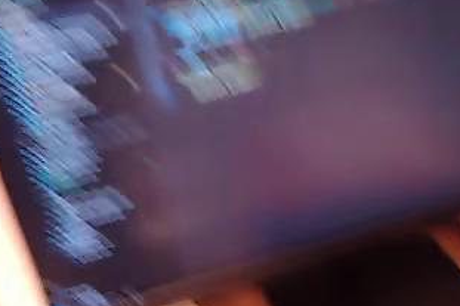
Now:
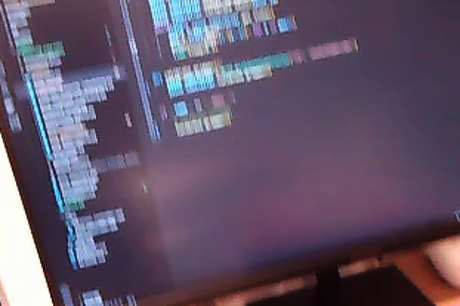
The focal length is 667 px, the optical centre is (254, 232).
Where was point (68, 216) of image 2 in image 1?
[61, 202]
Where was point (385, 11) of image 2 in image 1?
out of view
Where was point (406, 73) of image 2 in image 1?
out of view
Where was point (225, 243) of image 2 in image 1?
[248, 226]
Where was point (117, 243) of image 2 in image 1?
[120, 230]
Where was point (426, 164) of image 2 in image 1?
out of view
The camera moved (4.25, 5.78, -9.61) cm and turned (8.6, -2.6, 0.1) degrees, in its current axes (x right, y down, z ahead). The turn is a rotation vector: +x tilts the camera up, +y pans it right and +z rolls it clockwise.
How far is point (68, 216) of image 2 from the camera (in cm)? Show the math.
Match in image 1: (61, 202)
Lens distortion: small
Corrected for the turn = (61, 202) rotated by (-8.6, 2.6, -0.1) degrees = (93, 302)
Disparity in y = 302 - 216 = 86 px
Pixels from centre = 302 - 232 = 70 px
Depth = (focal length × move down - pixels from centre × move ahead) / disparity = (667 × 5.78 - 70 × (-9.61)) / 86 = (3855.26 - (-672.7)) / 86 = 4527.96 / 86 = 52.7 cm
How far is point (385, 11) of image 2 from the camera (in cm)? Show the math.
Match in image 1: out of view, so can't triangulate
Estimated depth ≈ 54.2 cm
